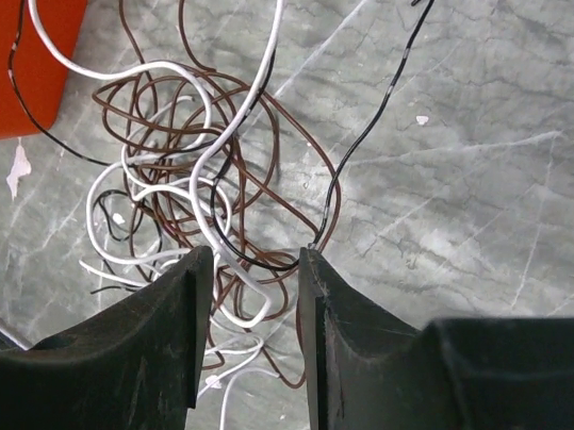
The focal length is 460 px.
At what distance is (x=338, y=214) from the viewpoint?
20.3cm

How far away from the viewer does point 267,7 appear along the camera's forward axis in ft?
0.624

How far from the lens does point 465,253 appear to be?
0.613 feet

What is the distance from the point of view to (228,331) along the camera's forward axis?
24.7 centimetres

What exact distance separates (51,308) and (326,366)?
287mm

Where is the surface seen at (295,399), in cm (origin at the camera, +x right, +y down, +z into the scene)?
(0.4, 9.6, 24.3)

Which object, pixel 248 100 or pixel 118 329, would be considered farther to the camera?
pixel 248 100

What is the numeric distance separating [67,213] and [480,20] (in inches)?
9.45

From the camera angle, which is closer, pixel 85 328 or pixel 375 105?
pixel 85 328

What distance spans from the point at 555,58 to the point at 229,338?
194 millimetres

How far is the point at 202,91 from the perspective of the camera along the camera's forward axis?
0.191m

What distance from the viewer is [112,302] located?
0.280 meters

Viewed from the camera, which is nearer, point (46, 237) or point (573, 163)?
point (573, 163)

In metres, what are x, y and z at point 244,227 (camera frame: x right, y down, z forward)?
(-0.021, 0.006, 0.226)

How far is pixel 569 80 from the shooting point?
0.156 meters

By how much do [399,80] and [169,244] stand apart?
145 mm

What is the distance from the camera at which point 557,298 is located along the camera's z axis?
178 millimetres

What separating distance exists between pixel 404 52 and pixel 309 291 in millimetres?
112

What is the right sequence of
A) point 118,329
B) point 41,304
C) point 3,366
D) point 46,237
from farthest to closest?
point 41,304 > point 46,237 > point 118,329 > point 3,366

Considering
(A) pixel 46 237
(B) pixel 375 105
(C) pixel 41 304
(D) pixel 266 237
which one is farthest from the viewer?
(C) pixel 41 304

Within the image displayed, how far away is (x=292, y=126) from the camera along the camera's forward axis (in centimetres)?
20.1

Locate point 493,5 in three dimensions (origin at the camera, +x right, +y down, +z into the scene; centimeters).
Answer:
(7.2, -7.3, 15.9)

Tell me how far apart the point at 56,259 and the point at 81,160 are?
0.074 m
